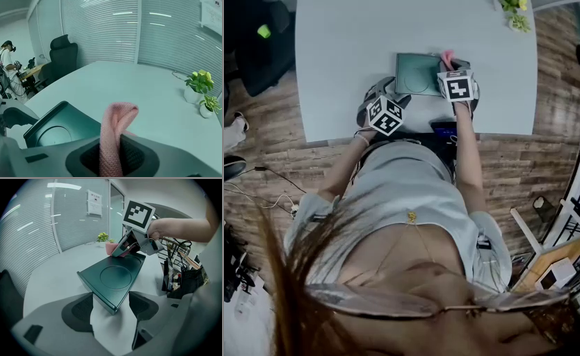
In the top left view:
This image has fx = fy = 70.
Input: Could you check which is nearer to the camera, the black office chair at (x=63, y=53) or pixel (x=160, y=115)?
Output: Between pixel (x=160, y=115) and the black office chair at (x=63, y=53), the nearer to the camera turns out to be pixel (x=160, y=115).
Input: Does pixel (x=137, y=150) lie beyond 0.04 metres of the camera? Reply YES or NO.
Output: YES
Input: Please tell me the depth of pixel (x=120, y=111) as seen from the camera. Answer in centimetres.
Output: In this image, the depth of pixel (x=120, y=111) is roughly 9.7 centimetres.
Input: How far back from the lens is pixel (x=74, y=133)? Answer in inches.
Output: Seen from the camera, pixel (x=74, y=133) lies at a depth of 4.2 inches.
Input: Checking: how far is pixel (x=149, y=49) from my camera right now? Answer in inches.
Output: The distance between the lens and pixel (x=149, y=49) is 22.5 inches.
